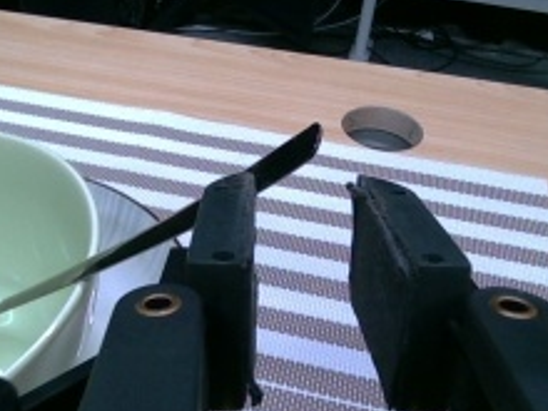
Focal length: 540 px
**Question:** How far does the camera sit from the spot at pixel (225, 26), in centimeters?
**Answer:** 190.5 centimeters

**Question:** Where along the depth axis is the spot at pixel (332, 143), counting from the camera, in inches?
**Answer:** 12.6 inches

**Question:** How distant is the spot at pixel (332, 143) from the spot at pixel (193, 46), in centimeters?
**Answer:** 15.2 centimeters

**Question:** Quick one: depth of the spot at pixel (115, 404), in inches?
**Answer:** 2.1 inches

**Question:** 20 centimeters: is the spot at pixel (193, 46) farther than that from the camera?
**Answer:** yes

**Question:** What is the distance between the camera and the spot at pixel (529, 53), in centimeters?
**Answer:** 191.0 centimeters

